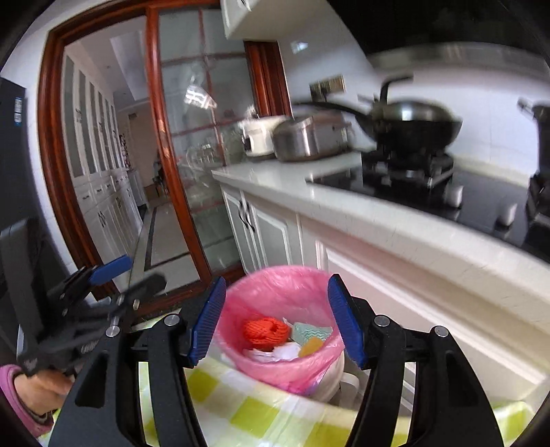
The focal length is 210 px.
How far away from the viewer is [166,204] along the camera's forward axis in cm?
410.3

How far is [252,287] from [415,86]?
880mm

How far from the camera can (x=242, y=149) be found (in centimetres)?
133.9

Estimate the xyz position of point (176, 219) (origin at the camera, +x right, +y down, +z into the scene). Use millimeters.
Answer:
(-1556, -117, 3060)

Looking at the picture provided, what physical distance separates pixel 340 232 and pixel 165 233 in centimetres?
280.3

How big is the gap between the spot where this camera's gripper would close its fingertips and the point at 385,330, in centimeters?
7.4

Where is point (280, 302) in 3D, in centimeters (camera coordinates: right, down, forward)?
(1.0, 17.3, 46.8)

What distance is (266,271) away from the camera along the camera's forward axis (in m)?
0.44

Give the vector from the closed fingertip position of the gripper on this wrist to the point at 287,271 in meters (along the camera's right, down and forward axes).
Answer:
(0.021, 0.056, 0.311)

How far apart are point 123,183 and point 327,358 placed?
3.25m

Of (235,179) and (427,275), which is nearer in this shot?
(427,275)

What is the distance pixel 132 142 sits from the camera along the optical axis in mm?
3889

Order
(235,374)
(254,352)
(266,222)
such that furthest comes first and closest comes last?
1. (266,222)
2. (254,352)
3. (235,374)

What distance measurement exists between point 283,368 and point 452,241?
0.890ft

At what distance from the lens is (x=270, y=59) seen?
111.3 cm

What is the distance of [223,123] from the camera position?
1.22 meters

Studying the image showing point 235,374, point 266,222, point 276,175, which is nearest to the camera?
point 235,374

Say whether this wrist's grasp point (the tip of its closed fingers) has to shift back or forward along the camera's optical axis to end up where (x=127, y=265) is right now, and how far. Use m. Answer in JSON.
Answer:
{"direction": "forward", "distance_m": 0.076}

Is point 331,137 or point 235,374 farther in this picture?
point 331,137

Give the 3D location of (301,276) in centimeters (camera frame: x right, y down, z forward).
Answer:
(5.3, 10.4, 43.7)

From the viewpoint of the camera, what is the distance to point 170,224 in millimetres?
2948

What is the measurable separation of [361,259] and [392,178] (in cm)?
21.3

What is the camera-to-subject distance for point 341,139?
83.0 centimetres

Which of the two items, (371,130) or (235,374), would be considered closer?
(235,374)

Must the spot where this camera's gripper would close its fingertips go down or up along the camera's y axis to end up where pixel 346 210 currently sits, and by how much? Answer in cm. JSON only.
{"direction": "up", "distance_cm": 6.3}

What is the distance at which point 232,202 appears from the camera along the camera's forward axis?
1.01m

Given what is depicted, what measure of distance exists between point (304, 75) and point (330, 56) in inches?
9.58
